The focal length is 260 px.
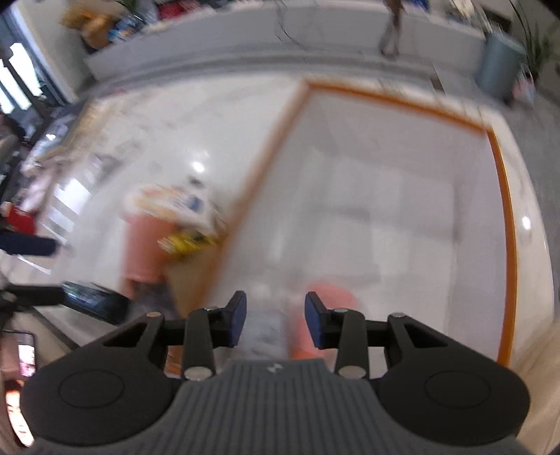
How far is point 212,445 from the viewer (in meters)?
0.033

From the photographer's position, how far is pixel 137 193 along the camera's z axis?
0.907 ft

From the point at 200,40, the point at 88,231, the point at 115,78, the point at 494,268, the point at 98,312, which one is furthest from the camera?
the point at 115,78

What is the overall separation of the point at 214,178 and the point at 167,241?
0.436 feet

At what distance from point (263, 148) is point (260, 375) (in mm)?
337

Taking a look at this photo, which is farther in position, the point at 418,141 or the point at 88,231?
the point at 88,231

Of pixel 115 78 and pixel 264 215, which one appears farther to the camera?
pixel 115 78

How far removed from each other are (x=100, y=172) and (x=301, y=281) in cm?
41.5

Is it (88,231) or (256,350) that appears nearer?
(256,350)

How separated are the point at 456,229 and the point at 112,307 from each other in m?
0.400

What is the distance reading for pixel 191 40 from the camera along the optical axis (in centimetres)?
136.2

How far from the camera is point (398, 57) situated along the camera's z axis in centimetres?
113.1

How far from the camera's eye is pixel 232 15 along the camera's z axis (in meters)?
1.160

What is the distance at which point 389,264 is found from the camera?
252 mm

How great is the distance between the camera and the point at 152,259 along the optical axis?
9.61 inches

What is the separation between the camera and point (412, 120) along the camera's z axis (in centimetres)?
23.2

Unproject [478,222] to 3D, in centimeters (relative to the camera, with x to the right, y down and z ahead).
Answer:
(20.5, -1.4, 20.7)

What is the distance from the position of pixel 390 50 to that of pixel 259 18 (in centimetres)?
79.1

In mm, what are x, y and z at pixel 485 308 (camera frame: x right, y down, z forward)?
(171, 59, 157)

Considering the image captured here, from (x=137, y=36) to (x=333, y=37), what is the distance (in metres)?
1.414

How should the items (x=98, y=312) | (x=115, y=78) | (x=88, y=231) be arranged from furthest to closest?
(x=115, y=78) → (x=88, y=231) → (x=98, y=312)

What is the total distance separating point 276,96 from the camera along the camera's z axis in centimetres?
40.7

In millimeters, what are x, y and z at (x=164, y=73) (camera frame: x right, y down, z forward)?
(-759, -1112, 1423)
